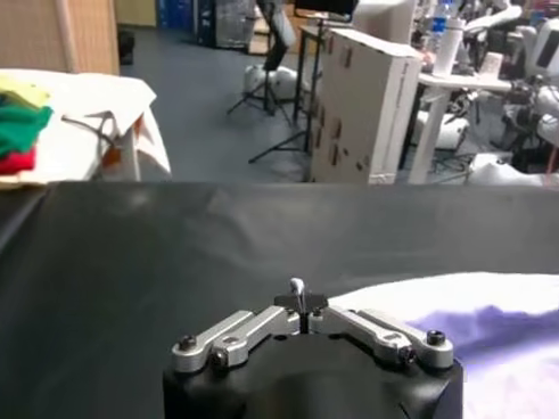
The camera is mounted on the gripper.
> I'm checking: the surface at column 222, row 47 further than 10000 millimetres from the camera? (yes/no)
no
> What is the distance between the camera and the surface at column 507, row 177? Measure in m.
1.996 metres
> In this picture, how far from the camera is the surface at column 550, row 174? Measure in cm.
194.5 centimetres
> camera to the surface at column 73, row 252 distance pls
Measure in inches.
15.5 inches
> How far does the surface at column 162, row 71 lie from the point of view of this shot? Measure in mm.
4168 millimetres
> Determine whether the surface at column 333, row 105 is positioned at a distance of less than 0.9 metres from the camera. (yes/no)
no
